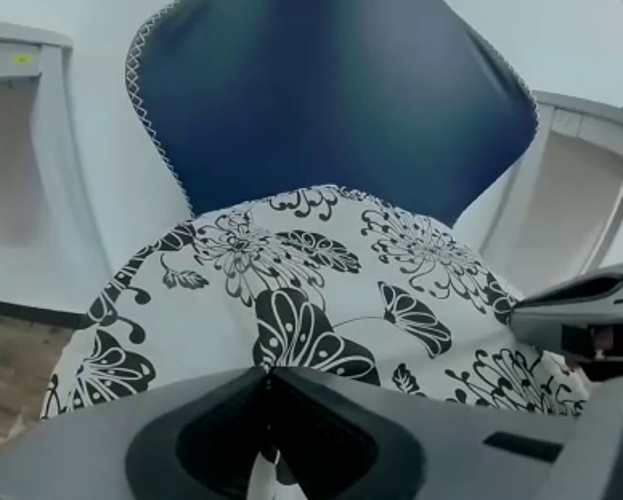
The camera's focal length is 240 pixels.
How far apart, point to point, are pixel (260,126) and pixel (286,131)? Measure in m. Close to 0.027 m.
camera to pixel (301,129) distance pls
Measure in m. The depth is 0.237 m.
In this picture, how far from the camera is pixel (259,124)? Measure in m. Close to 0.223 m.
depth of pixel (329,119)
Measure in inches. It's 9.4 in away.
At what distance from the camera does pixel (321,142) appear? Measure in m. The depth is 0.250 m.
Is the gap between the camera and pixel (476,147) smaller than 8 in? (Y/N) N
